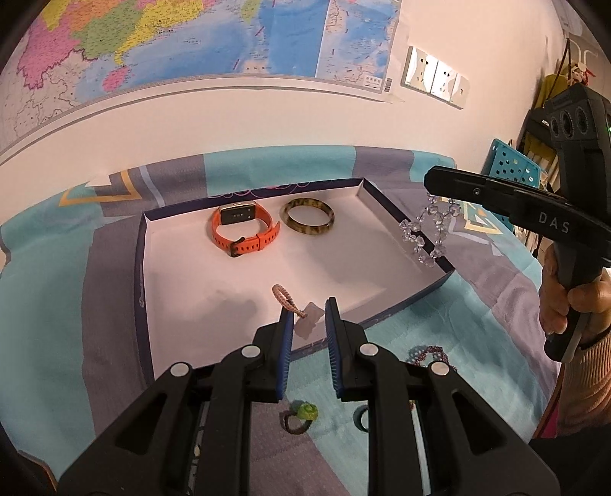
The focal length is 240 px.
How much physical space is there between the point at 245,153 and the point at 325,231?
0.166m

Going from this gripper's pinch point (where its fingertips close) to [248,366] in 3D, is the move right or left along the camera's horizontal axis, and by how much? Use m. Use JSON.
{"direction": "left", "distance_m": 0.020}

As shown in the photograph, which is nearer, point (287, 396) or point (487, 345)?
point (287, 396)

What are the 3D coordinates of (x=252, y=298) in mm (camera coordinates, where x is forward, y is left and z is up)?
(198, 48, -46)

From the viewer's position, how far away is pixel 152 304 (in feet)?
0.561

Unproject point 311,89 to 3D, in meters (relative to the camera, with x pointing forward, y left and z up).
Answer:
(0.294, -0.006, 0.233)

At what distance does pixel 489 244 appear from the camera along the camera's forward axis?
32.7cm

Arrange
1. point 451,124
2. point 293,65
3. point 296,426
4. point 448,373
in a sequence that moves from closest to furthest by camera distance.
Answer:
point 448,373, point 296,426, point 293,65, point 451,124

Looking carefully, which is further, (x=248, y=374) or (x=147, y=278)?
(x=147, y=278)

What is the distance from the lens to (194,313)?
0.176 metres

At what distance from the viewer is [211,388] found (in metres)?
0.063

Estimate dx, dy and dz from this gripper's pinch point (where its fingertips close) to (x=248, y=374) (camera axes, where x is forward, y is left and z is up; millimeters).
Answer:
(-62, 20, -9)

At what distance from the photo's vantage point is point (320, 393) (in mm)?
150

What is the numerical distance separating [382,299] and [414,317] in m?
0.039

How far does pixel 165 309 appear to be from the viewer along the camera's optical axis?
171 millimetres

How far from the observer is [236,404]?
5.3 centimetres

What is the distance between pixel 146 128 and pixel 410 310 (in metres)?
0.383

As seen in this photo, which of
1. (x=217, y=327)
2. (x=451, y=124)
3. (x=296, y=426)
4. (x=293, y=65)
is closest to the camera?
(x=296, y=426)

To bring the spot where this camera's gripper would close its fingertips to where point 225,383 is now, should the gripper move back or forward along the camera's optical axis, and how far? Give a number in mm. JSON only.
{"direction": "back", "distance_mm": 70}

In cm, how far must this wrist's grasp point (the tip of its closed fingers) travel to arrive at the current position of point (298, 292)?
8.1

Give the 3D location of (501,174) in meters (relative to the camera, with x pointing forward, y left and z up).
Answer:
(0.629, -0.729, 0.269)

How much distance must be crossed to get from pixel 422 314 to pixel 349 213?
0.162 meters

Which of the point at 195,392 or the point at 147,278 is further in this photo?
the point at 147,278

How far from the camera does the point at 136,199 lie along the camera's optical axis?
0.263m

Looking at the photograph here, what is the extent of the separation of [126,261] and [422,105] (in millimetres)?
572

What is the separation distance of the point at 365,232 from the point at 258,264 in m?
0.140

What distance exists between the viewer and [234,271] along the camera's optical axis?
0.704 feet
